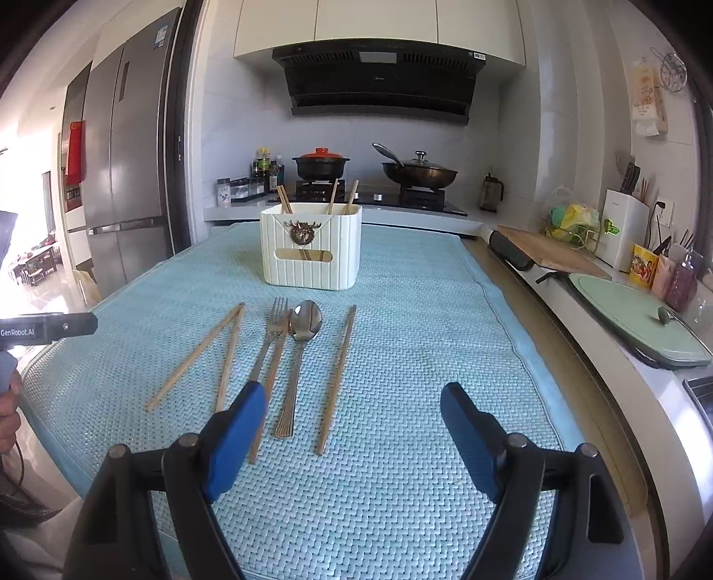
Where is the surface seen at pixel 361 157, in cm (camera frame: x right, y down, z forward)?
(5.0, -78.3, 127.2)

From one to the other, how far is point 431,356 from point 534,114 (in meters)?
1.068

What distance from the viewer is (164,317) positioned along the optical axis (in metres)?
0.357

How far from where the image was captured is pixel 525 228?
87.3 cm

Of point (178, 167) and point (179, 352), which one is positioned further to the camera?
point (178, 167)

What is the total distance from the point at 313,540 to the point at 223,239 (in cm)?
77.7

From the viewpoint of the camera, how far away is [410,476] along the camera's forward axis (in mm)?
178

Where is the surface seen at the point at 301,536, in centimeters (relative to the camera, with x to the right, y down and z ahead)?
(-3.3, 15.0, 13.2)

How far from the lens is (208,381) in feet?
0.836

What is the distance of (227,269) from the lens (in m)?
0.527

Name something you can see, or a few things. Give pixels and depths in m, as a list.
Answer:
- brass deer-head badge (303, 234): 0.408 m

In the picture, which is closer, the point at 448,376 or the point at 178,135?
the point at 448,376

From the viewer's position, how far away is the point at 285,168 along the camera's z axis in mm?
1340

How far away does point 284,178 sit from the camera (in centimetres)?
136.6

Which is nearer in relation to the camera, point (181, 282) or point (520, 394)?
point (520, 394)

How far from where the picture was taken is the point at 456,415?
3.61 inches

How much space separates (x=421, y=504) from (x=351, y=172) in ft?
4.733

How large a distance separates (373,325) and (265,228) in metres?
0.232
